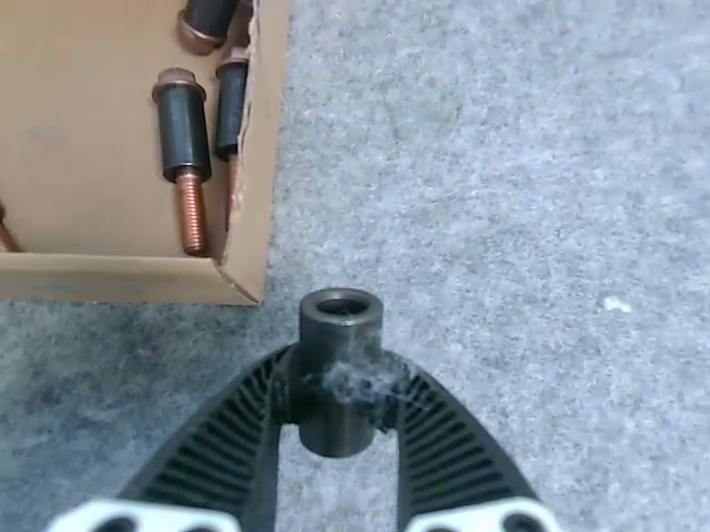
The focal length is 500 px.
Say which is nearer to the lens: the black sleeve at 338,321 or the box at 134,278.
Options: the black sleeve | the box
the black sleeve
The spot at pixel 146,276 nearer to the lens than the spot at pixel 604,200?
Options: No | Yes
Yes
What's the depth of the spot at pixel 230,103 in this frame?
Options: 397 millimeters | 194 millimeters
194 millimeters
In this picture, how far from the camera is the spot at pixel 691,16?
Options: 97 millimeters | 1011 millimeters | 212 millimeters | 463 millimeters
212 millimeters
